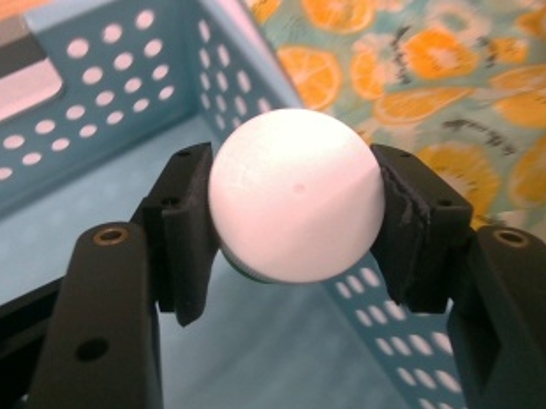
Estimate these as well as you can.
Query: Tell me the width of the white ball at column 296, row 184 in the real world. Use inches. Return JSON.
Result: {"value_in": 1.5}
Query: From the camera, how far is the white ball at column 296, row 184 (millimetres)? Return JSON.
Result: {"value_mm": 79}
